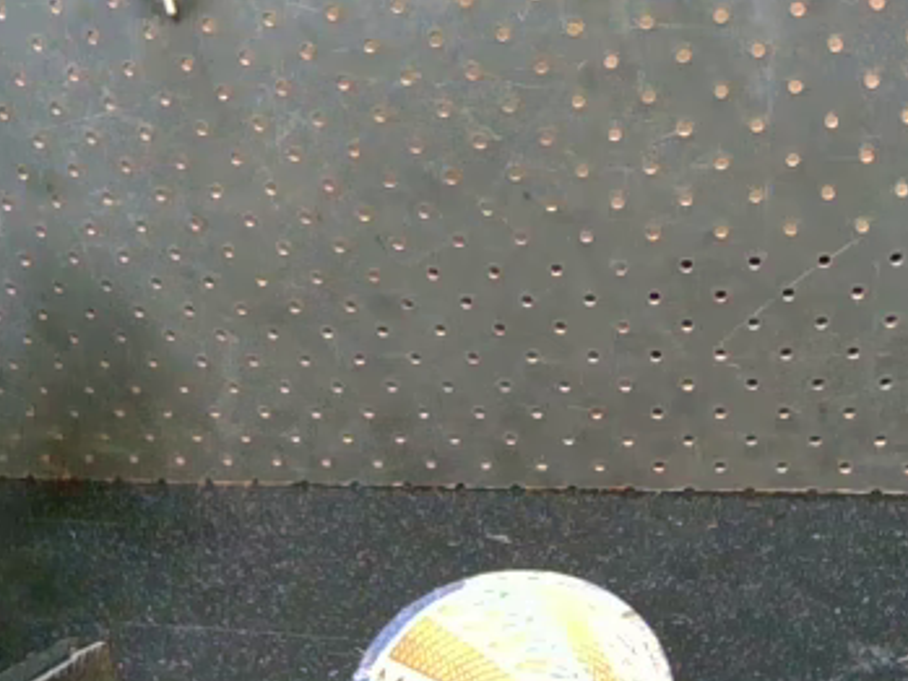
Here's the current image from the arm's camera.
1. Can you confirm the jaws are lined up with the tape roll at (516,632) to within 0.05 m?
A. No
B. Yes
A
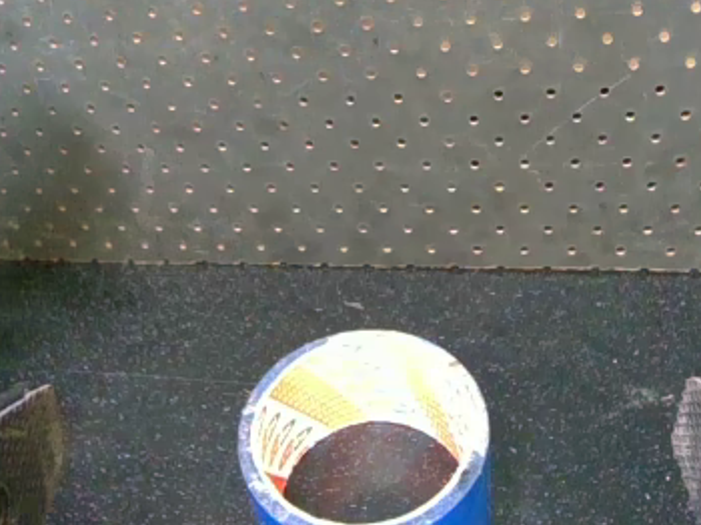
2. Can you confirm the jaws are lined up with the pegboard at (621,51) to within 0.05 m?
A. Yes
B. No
B
